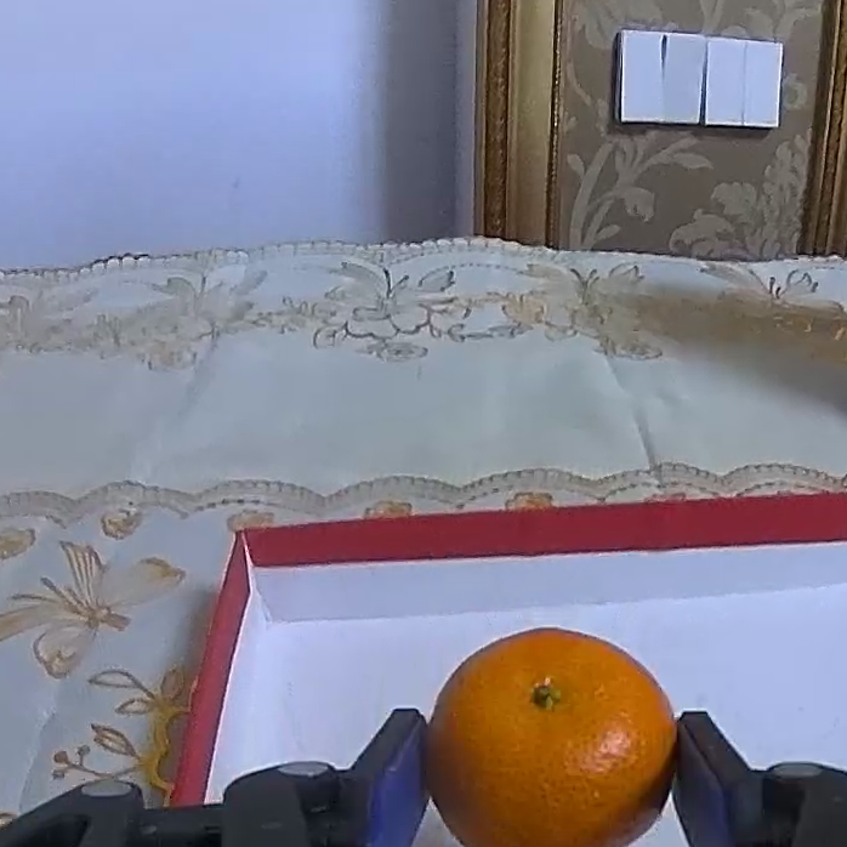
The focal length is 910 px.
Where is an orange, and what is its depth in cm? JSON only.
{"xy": [550, 740], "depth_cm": 13.2}
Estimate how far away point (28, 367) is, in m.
0.432
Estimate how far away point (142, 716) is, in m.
0.240
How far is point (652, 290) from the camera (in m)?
0.549
